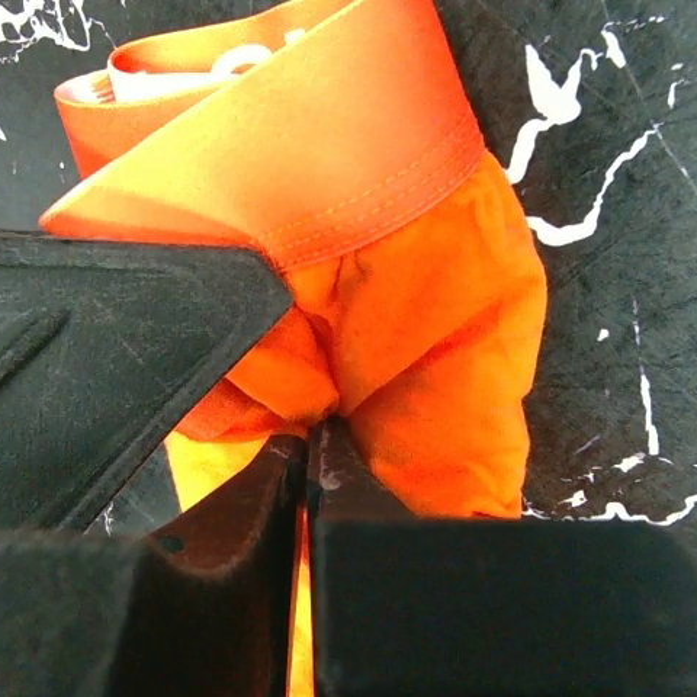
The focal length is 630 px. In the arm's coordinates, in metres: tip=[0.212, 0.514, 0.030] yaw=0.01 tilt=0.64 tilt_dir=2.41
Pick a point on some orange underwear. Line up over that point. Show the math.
Orange underwear: at (273, 134)
Spot straight below the gripper: (326, 412)
Offset right in the picture ≈ 0.011 m (measured parallel to the ground, though from here the point appears left of the landing spot)
Offset up in the picture ≈ 0.070 m
Picture right, in the arm's axes = (cos(yaw), sin(yaw)) = (cos(0.01), sin(0.01)) = (1.000, 0.010)
Picture up, in the arm's axes = (-sin(yaw), cos(yaw)) = (-0.010, 1.000)
Move = offset right * picture right + offset up * picture up = 0.011 * (1.000, 0.010) + 0.070 * (-0.010, 1.000) = (0.010, 0.070) m
Target = tip + move = (0.212, 0.514) + (0.010, 0.070) = (0.222, 0.584) m
Distance to move = sqrt(0.010^2 + 0.070^2) = 0.071 m
Already lined up (within 0.02 m)? 0.071 >= 0.02, so no
